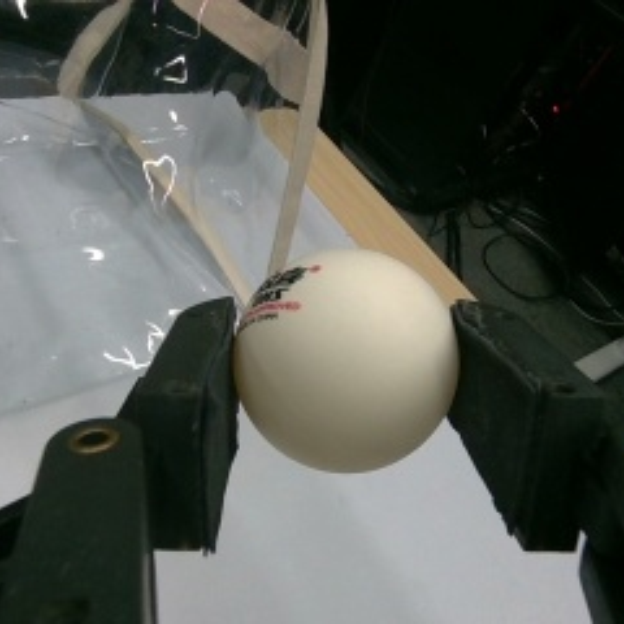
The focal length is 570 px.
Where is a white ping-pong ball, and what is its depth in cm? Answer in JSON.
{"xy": [347, 357], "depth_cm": 8.6}
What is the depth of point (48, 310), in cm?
32.5
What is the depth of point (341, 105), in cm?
154.8
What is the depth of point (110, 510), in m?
0.06
